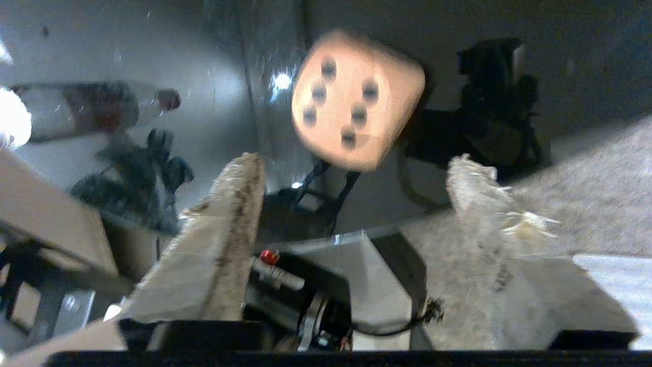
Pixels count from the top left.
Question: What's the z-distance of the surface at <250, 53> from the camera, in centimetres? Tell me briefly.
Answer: The surface at <250, 53> lies at roughly 21.4 centimetres from the camera.

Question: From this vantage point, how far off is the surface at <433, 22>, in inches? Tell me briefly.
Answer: From the lens, the surface at <433, 22> is about 6.4 inches away.

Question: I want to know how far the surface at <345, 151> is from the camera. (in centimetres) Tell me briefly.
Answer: In camera coordinates, the surface at <345, 151> has a depth of 14.9 centimetres.

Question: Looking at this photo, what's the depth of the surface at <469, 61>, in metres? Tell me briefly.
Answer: In camera coordinates, the surface at <469, 61> has a depth of 0.160 metres.

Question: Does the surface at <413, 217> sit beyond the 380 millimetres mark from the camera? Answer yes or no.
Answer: no

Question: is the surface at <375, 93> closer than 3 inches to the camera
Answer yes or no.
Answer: no

